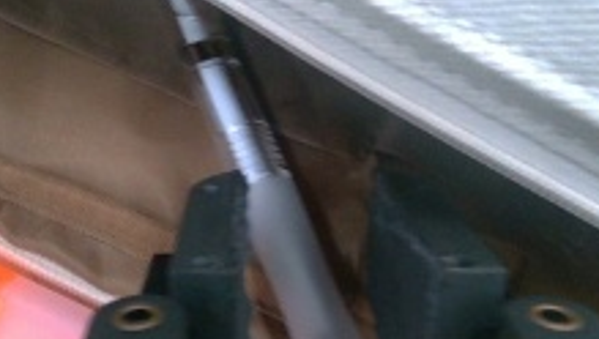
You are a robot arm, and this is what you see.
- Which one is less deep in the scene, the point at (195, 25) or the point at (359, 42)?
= point at (359, 42)
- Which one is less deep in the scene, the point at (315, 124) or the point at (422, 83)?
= point at (422, 83)
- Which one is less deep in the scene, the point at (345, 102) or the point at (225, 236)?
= point at (225, 236)
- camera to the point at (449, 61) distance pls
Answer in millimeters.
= 65
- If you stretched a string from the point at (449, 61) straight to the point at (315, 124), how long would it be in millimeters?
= 63
